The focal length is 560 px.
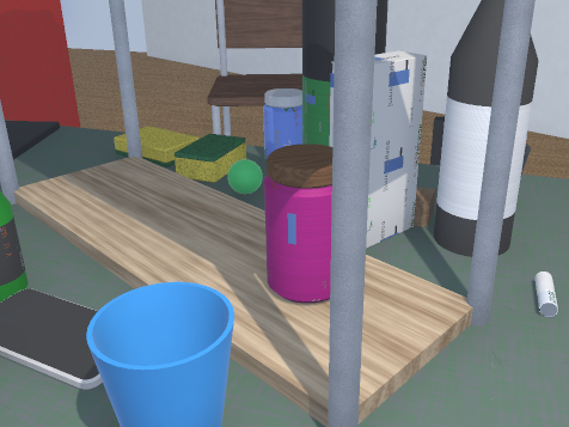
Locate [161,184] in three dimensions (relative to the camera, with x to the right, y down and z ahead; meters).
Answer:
(-0.149, -0.035, 0.688)

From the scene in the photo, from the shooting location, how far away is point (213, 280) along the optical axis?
0.49 metres

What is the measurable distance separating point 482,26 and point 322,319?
0.929 feet

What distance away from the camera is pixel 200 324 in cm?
36.4

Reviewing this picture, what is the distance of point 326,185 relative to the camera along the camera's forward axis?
1.355 feet

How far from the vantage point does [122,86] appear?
0.74 meters

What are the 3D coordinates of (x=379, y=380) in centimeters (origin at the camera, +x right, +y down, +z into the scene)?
(6.3, 11.0, 37.4)

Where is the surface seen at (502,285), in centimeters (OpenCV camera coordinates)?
(19.5, 6.4, 50.2)

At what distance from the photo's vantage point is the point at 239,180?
2.205 ft

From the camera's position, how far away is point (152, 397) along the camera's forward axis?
0.30 metres

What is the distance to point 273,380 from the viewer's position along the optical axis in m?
0.39

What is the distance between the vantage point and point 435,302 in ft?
1.49

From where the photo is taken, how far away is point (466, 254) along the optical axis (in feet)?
1.80

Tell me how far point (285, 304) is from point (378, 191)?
16.1 cm
